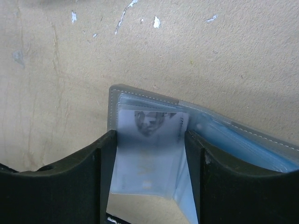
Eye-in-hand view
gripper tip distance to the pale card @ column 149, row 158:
1.0 in
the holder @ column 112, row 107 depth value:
6.7 in
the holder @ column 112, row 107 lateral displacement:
1.4 in left
